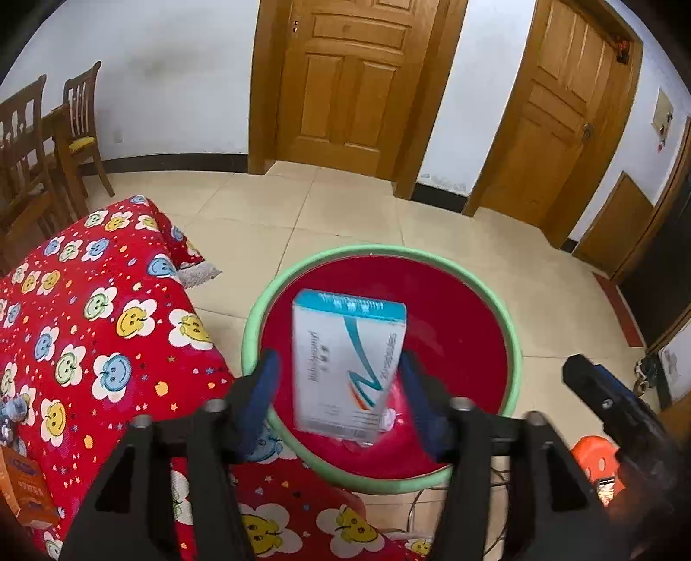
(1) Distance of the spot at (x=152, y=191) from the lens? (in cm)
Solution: 123.3
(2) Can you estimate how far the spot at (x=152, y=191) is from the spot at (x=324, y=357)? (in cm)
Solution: 170.4
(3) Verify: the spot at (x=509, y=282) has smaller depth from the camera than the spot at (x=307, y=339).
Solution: no
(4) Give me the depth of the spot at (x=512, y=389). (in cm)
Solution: 18.0
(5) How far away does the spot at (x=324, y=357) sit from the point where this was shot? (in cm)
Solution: 11.5
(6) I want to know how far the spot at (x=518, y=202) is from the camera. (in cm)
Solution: 157.7
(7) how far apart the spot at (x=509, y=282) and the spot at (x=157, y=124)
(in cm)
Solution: 227.7
